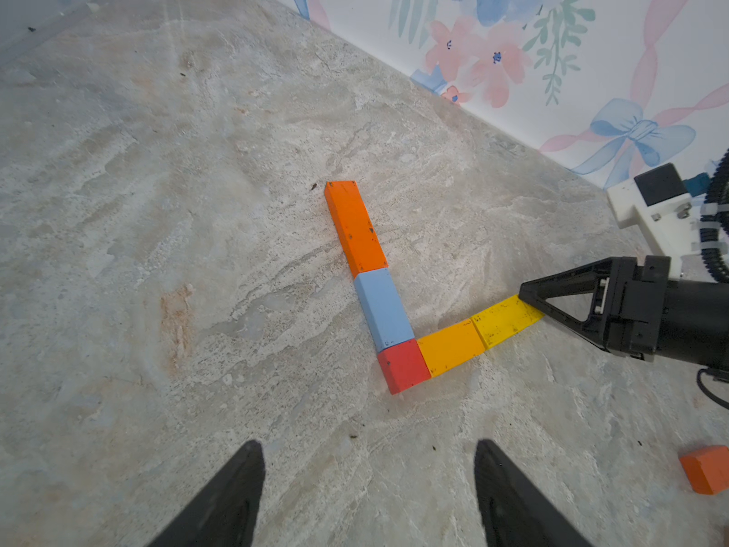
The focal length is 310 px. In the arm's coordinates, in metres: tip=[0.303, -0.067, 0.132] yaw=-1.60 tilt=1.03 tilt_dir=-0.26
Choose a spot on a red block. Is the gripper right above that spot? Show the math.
Red block: at (403, 365)
Spot straight below the gripper: (305, 459)
Gap right in the picture ~ 0.064 m
Gap up in the picture ~ 0.056 m
Picture right, in the arm's axes = (cos(yaw), sin(yaw)) = (cos(-1.60), sin(-1.60)) = (-0.029, -1.000)
Picture up, in the arm's axes = (-sin(yaw), cos(yaw)) = (1.000, -0.029)
Move = gap right * picture right + gap up * picture up = 0.064 * (-0.029, -1.000) + 0.056 * (1.000, -0.029) = (0.054, -0.066) m
Goal = tip + move = (0.303, -0.067) + (0.054, -0.066) = (0.357, -0.133) m
Length of the move = sqrt(0.054**2 + (-0.066)**2) = 0.085 m
Lined up (within 0.02 m)? 0.085 >= 0.02, so no
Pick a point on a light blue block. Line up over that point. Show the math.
Light blue block: at (376, 289)
Spot straight below the gripper: (305, 459)
Gap right in the picture ~ 0.042 m
Gap up in the picture ~ 0.111 m
Picture right, in the arm's axes = (cos(yaw), sin(yaw)) = (cos(-1.60), sin(-1.60)) = (-0.029, -1.000)
Picture up, in the arm's axes = (-sin(yaw), cos(yaw)) = (1.000, -0.029)
Move = gap right * picture right + gap up * picture up = 0.042 * (-0.029, -1.000) + 0.111 * (1.000, -0.029) = (0.110, -0.045) m
Goal = tip + move = (0.303, -0.067) + (0.110, -0.045) = (0.413, -0.112) m
Length of the move = sqrt(0.110**2 + (-0.045)**2) = 0.119 m
Lined up to begin with (within 0.02 m)? 0.119 >= 0.02, so no
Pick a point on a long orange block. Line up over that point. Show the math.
Long orange block: at (361, 245)
Spot straight below the gripper: (305, 459)
Gap right in the picture ~ 0.029 m
Gap up in the picture ~ 0.147 m
Picture right, in the arm's axes = (cos(yaw), sin(yaw)) = (cos(-1.60), sin(-1.60)) = (-0.029, -1.000)
Picture up, in the arm's axes = (-sin(yaw), cos(yaw)) = (1.000, -0.029)
Move = gap right * picture right + gap up * picture up = 0.029 * (-0.029, -1.000) + 0.147 * (1.000, -0.029) = (0.146, -0.033) m
Goal = tip + move = (0.303, -0.067) + (0.146, -0.033) = (0.449, -0.100) m
Length of the move = sqrt(0.146**2 + (-0.033)**2) = 0.150 m
Lined up to begin with (within 0.02 m)? 0.150 >= 0.02, so no
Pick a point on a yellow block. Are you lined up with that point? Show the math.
Yellow block: at (455, 344)
Spot straight below the gripper: (305, 459)
Gap right in the picture ~ 0.112 m
Gap up in the picture ~ 0.076 m
Picture right, in the arm's axes = (cos(yaw), sin(yaw)) = (cos(-1.60), sin(-1.60)) = (-0.029, -1.000)
Picture up, in the arm's axes = (-sin(yaw), cos(yaw)) = (1.000, -0.029)
Move = gap right * picture right + gap up * picture up = 0.112 * (-0.029, -1.000) + 0.076 * (1.000, -0.029) = (0.073, -0.114) m
Goal = tip + move = (0.303, -0.067) + (0.073, -0.114) = (0.376, -0.181) m
Length of the move = sqrt(0.073**2 + (-0.114)**2) = 0.135 m
Lined up (within 0.02 m)? 0.135 >= 0.02, so no
